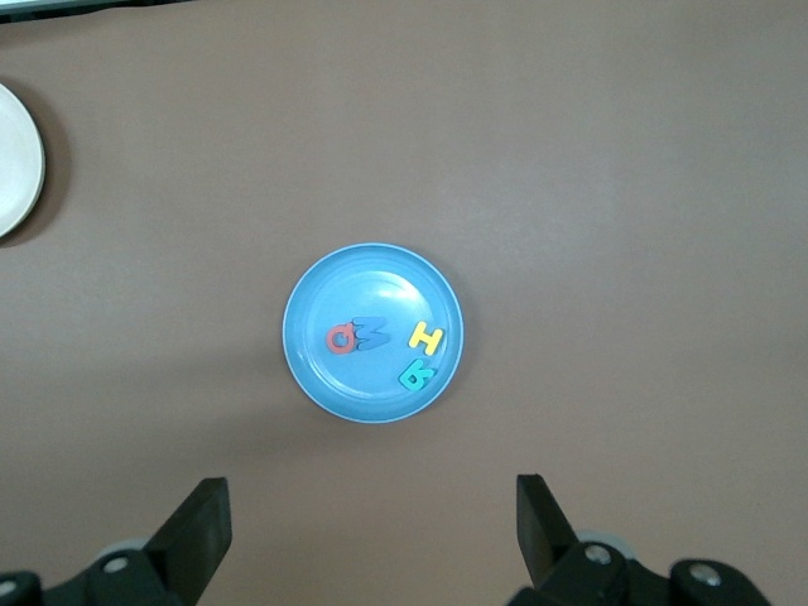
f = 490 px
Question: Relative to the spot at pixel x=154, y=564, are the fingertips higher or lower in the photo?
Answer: Higher.

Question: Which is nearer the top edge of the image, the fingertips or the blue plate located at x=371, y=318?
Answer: The blue plate located at x=371, y=318.

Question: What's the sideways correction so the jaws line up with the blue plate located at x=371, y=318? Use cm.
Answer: Left 2.5 cm.

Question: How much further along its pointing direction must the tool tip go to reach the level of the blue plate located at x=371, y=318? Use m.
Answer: Roughly 0.387 m.

